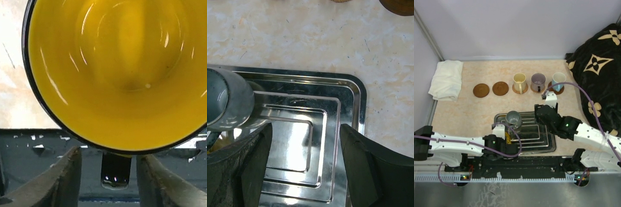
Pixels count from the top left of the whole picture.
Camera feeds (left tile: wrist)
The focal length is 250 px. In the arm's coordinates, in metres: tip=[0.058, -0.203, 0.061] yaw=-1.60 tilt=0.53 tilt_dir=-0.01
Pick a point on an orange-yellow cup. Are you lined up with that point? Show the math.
Orange-yellow cup: at (136, 49)
Going straight down, the gripper lands at: (108, 151)
Offset right in the image ~ 0.017 m
Offset up in the image ~ 0.058 m
Image right, in the arm's axes = (cos(yaw), sin(yaw)) = (cos(-1.60), sin(-1.60)) = (-0.029, -1.000)
Image up, in the arm's axes = (-sin(yaw), cos(yaw)) = (1.000, -0.029)
Move = offset right * image right + offset up * image up = 0.017 * (-0.029, -1.000) + 0.058 * (1.000, -0.029) = (0.058, -0.019) m
Target = tip + move = (0.058, -0.203) + (0.058, -0.019) = (0.116, -0.222) m
Length of the move = sqrt(0.058**2 + (-0.019)**2) = 0.061 m
Lined up (within 0.02 m)? 0.061 >= 0.02, so no
